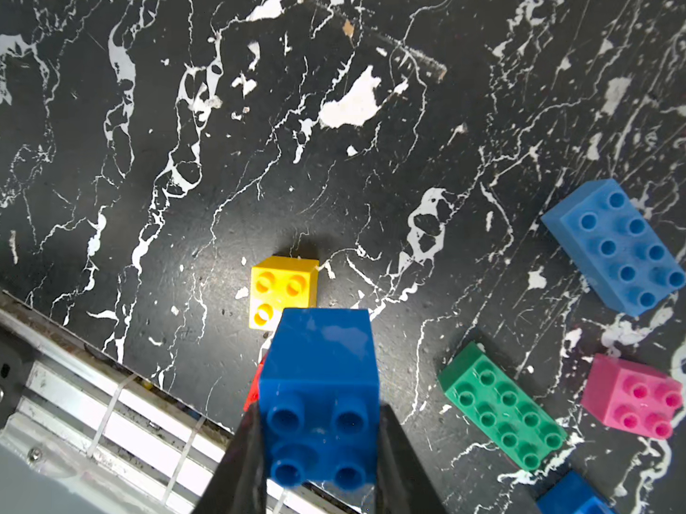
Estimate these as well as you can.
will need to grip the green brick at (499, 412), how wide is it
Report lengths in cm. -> 3.1 centimetres
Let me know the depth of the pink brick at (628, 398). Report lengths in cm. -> 17.0 centimetres
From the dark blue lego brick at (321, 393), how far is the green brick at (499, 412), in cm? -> 15.0 centimetres
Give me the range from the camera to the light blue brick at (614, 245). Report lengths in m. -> 0.160 metres
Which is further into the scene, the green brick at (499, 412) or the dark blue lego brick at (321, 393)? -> the green brick
